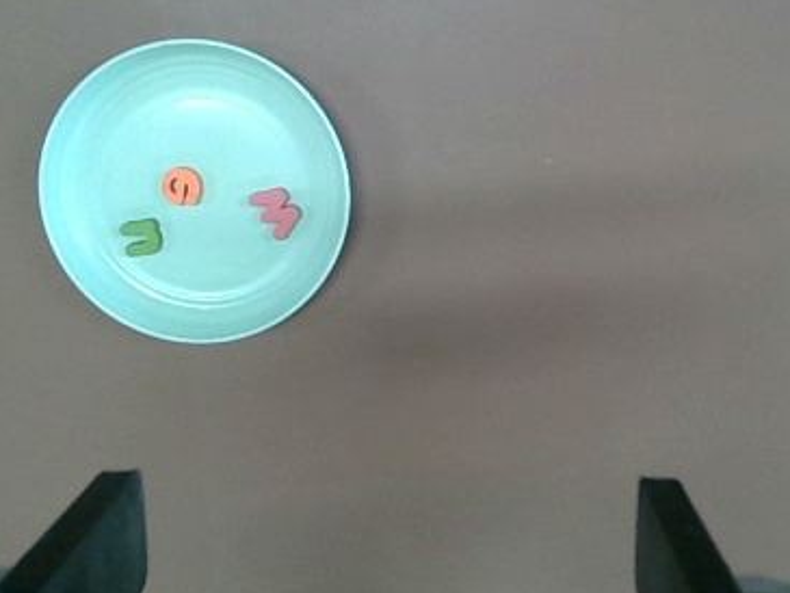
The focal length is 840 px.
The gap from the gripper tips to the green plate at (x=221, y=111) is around 42 cm.
